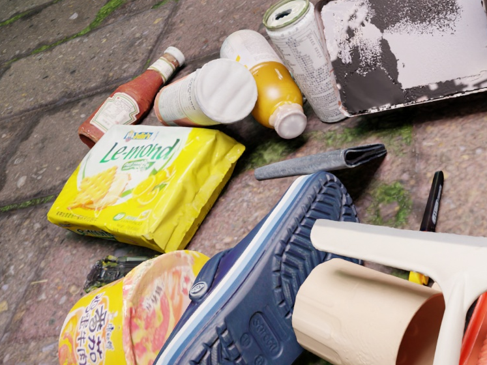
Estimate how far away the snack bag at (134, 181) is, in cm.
73.6
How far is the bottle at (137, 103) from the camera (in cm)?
92.1
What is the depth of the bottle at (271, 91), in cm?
73.5
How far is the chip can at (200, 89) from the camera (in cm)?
74.1
